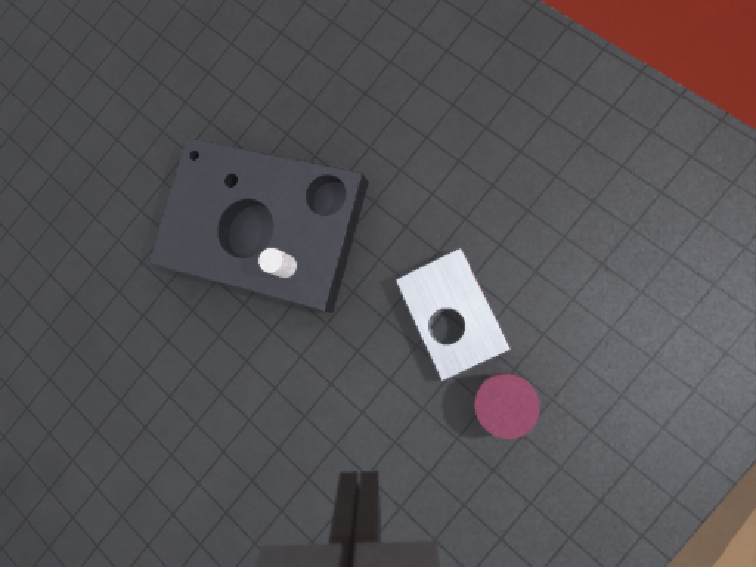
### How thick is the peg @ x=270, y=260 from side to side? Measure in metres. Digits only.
0.015

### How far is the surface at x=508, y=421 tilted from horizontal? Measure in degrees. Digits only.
0

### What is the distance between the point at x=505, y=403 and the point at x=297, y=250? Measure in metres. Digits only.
0.155

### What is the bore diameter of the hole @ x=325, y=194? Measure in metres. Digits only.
0.027

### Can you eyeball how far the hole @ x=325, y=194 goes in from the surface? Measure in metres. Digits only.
0.015

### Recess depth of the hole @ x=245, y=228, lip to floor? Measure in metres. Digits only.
0.016

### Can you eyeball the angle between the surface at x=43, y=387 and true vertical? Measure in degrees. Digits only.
90

